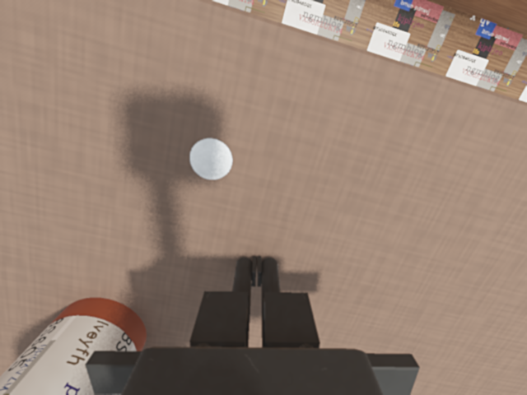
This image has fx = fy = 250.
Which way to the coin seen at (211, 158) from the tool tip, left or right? Left.
